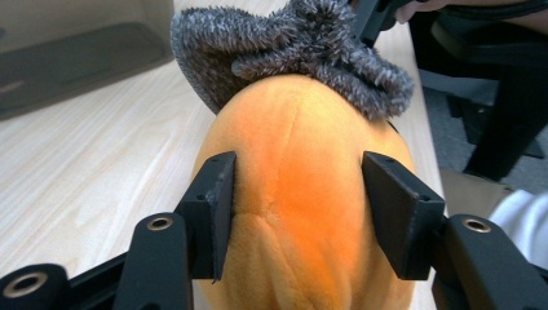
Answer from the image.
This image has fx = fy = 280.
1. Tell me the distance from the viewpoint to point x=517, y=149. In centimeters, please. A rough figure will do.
Estimated at 41 centimeters.
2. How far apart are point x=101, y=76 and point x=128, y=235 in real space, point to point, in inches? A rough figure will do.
The distance is about 7 inches.
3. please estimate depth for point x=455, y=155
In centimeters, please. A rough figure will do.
Looks like 111 centimeters.
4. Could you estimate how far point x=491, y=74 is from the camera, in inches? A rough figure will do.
The depth is 43 inches.
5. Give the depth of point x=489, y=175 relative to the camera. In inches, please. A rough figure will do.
Close to 18 inches.
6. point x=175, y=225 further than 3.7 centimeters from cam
Yes.
